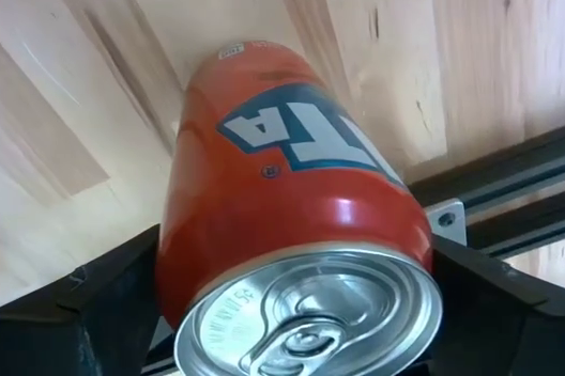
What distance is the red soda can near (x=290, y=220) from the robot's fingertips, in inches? 1.9 inches
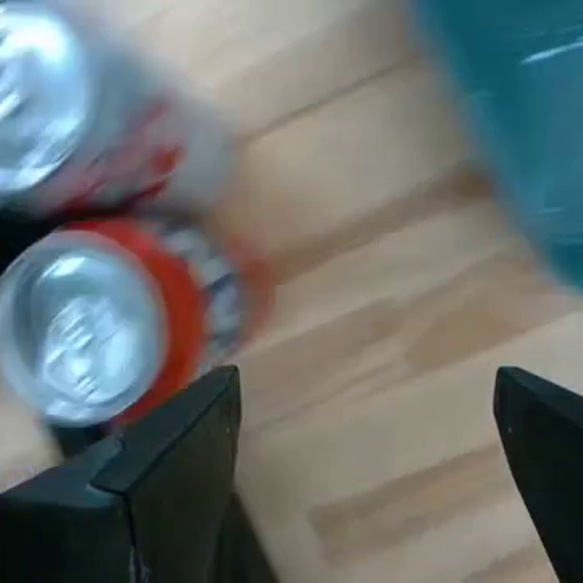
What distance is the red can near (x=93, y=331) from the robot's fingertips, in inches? 3.4 inches
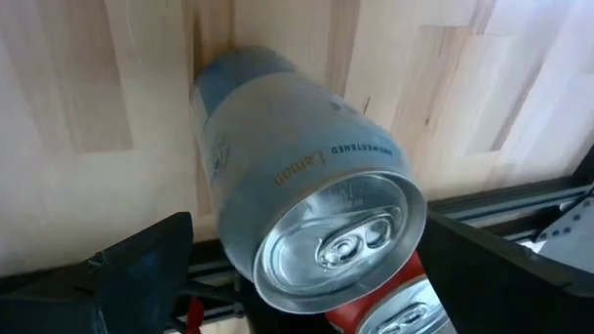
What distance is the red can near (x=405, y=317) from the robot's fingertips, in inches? 3.0 inches
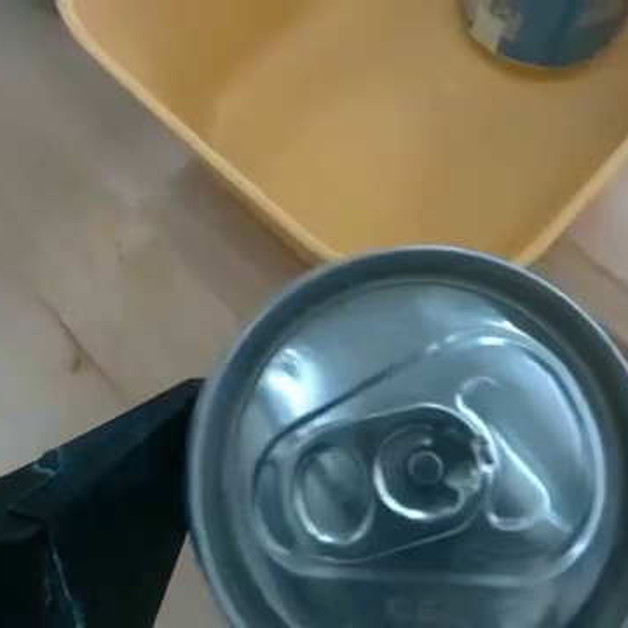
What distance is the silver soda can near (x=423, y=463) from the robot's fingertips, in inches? 1.1 inches
